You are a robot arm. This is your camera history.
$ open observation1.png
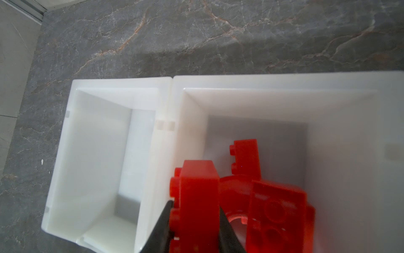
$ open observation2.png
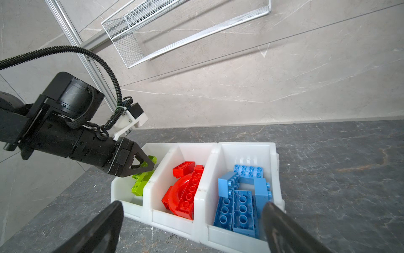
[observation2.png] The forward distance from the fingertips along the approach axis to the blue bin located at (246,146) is 19.1 centimeters.
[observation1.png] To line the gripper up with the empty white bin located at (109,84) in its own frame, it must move 6.2 centimeters up.
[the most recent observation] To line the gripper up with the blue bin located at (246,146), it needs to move 11.9 centimeters to the right.
